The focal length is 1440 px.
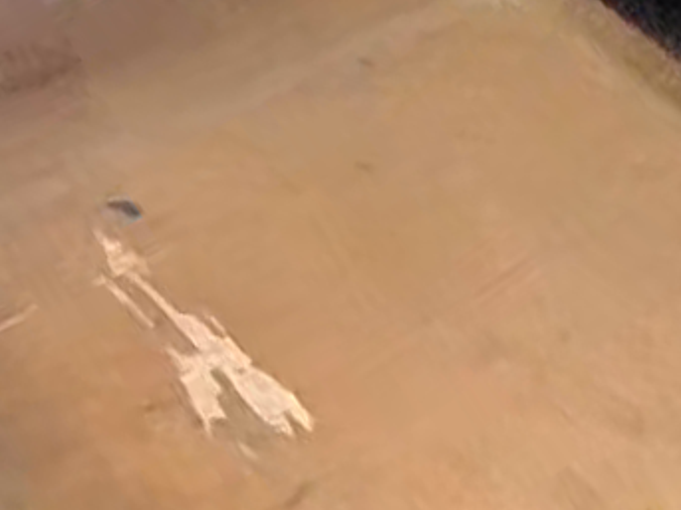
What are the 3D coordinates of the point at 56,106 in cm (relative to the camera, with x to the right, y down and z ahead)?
(-16.8, -8.8, 86.1)

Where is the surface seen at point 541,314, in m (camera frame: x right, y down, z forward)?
(0.106, 0.031, 0.760)

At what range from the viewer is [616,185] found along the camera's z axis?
2.732ft

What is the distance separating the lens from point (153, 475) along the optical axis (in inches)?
26.70

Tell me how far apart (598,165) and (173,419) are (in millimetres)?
304

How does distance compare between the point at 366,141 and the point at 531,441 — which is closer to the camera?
the point at 531,441

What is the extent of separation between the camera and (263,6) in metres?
0.935

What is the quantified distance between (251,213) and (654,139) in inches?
9.72

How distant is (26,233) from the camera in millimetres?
767

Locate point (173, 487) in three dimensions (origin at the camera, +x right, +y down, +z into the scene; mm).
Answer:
(-78, 108, 672)

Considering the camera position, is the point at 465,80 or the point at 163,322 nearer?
the point at 163,322

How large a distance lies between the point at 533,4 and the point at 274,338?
32.4 centimetres

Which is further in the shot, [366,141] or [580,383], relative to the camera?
[366,141]

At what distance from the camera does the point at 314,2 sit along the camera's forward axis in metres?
0.935

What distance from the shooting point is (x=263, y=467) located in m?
0.691

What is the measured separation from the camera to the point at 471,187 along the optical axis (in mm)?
836

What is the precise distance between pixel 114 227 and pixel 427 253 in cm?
17.3

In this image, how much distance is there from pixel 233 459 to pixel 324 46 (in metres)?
0.321

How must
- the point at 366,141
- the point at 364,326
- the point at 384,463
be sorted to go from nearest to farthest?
the point at 384,463 → the point at 364,326 → the point at 366,141

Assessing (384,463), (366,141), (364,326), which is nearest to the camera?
(384,463)

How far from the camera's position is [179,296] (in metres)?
0.781

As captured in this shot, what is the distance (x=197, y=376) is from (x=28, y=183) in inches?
6.14

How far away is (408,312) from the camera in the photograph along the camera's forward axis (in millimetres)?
776
